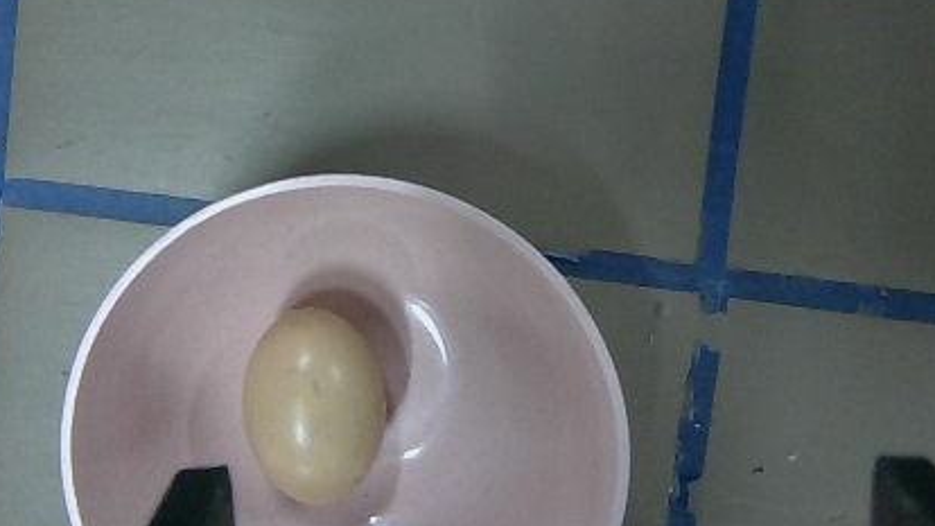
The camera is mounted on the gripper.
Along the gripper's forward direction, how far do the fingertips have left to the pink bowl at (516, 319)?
150 millimetres along the approach axis.
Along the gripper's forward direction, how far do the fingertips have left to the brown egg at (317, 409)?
135 millimetres along the approach axis.
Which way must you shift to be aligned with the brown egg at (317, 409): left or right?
Left for the brown egg at (317, 409).
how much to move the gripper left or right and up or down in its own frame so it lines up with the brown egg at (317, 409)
Move 55 millimetres to the left and 41 millimetres down.
